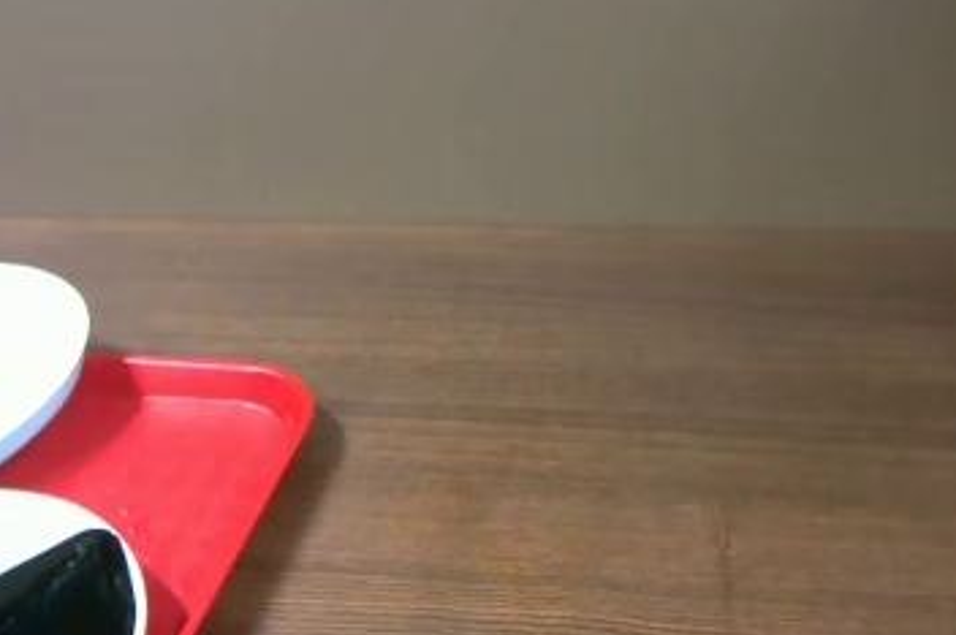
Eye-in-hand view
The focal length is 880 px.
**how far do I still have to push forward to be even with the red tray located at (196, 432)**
~0.264 m

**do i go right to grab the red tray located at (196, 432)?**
no

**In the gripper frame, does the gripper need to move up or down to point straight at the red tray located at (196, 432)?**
down

